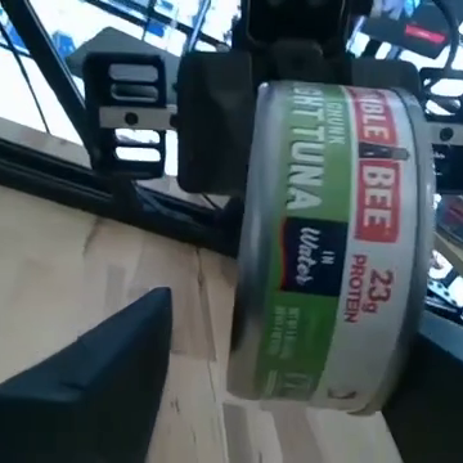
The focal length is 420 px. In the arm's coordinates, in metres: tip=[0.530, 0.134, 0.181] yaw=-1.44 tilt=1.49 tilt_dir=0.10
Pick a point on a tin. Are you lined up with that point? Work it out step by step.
Tin: pixel (332, 245)
Where the gripper would land if lowered straight down: (270, 302)
Error right in the picture ~ -0.006 m, after correcting for the viewing angle (in raw pixels, the point is right of the landing spot)
Error up in the picture ~ -0.027 m, after correcting for the viewing angle (in raw pixels, the point is above the landing spot)
Picture right, in the arm's axes = (cos(yaw), sin(yaw)) = (cos(-1.44), sin(-1.44)) = (0.130, -0.991)
Picture up, in the arm's axes = (-sin(yaw), cos(yaw)) = (0.991, 0.130)
Move = error right * picture right + error up * picture up = -0.006 * (0.130, -0.991) + (-0.027) * (0.991, 0.130) = (-0.028, 0.002) m
New position = tip + move = (0.530, 0.134) + (-0.028, 0.002) = (0.502, 0.136) m
Length of the move = sqrt((-0.028)**2 + 0.002**2) = 0.028 m
Lined up (within 0.02 m)? 0.028 >= 0.02, so no
